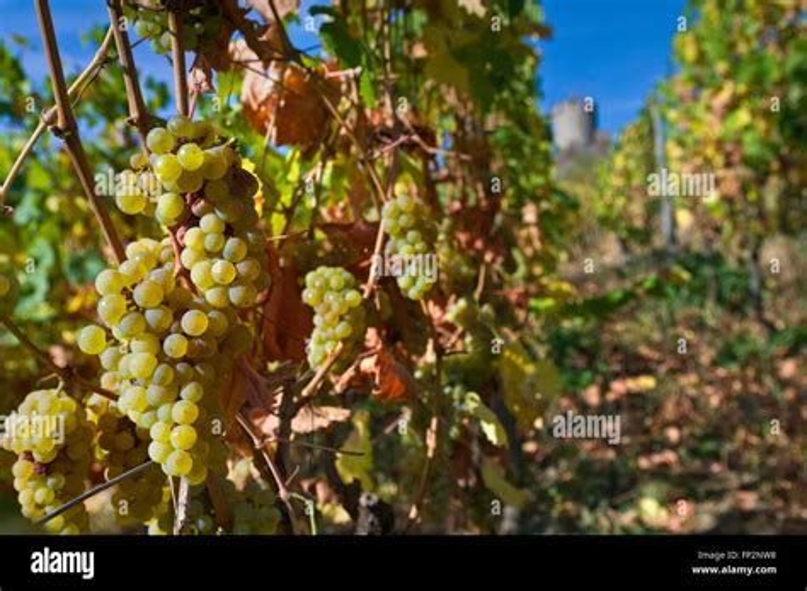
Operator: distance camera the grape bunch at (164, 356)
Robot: 76.9 centimetres.
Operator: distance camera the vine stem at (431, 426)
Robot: 115.7 centimetres.
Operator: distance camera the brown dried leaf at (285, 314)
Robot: 103.8 centimetres.
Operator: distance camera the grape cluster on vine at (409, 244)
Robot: 104.0 centimetres.
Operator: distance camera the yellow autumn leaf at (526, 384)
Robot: 137.6 centimetres.
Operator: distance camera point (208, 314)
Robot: 77.6 centimetres.
